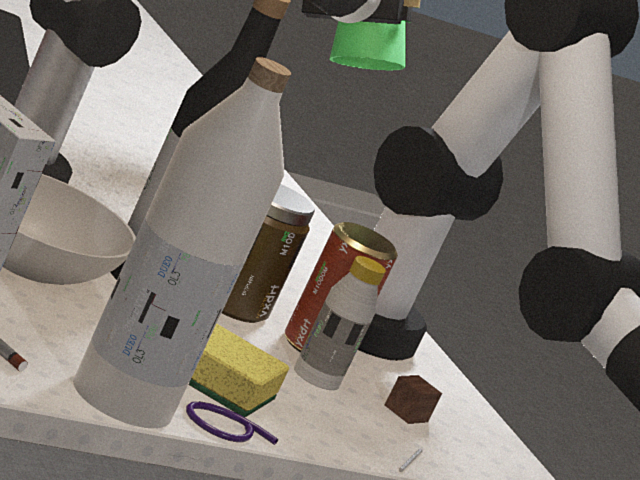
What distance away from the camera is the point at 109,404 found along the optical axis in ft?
6.336

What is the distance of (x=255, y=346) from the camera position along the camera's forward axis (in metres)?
2.109

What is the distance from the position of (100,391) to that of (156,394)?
0.045 m

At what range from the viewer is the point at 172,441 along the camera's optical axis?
1.954 metres

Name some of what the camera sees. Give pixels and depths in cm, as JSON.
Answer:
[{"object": "bottle", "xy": [187, 255], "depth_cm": 188.7}]

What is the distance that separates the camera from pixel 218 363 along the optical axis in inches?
80.55

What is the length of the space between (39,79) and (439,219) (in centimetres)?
40.4

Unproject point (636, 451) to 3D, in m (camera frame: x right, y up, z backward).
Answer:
(0.634, -0.424, -4.791)

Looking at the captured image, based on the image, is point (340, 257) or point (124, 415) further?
point (340, 257)

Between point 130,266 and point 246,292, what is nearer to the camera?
point 130,266

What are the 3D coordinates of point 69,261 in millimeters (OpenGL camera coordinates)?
(-217, -19, -2075)

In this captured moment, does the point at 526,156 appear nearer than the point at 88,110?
No

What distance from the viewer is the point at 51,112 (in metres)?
2.277

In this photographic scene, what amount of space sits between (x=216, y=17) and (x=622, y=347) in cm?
446.3

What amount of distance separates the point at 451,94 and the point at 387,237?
179.34 inches

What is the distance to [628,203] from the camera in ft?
21.541

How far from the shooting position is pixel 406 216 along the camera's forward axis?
7.522 feet

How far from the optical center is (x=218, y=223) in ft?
6.164
